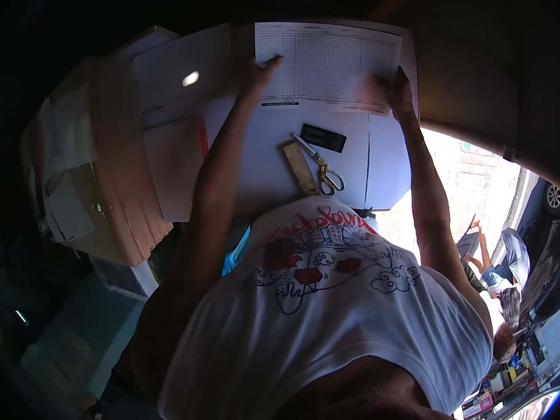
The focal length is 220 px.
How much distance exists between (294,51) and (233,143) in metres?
0.253

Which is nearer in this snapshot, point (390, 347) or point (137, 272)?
point (390, 347)

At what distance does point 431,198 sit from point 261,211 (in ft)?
1.651

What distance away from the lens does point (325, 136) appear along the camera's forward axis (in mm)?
545

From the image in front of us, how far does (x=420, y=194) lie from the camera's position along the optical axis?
1.183 feet

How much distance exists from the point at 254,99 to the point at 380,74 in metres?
0.291

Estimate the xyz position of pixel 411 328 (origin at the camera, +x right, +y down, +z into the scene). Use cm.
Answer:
(12.9, 11.9, 15.9)

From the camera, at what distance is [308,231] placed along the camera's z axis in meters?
0.331

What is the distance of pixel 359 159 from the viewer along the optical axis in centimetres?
56.8

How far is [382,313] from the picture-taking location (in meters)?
0.176

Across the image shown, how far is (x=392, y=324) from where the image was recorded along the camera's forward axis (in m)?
0.164

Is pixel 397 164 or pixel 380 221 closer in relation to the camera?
pixel 397 164

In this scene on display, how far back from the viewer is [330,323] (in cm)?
17.5

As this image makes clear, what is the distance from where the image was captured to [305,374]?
138 millimetres

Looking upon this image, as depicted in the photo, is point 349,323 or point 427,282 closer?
point 349,323

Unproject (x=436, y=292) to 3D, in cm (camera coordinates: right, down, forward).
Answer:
(18.6, 10.1, 19.4)

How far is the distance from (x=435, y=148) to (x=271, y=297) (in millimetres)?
2016

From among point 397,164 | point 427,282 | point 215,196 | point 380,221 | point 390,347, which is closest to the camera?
point 390,347

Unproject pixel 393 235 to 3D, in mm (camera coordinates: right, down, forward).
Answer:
(1003, 237, 1716)

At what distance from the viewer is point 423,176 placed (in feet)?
1.156

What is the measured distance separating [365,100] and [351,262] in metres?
0.389

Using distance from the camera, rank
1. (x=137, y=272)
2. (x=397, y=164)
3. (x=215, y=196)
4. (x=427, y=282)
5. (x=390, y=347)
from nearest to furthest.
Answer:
(x=390, y=347), (x=427, y=282), (x=215, y=196), (x=397, y=164), (x=137, y=272)

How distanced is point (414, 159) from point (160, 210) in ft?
2.465
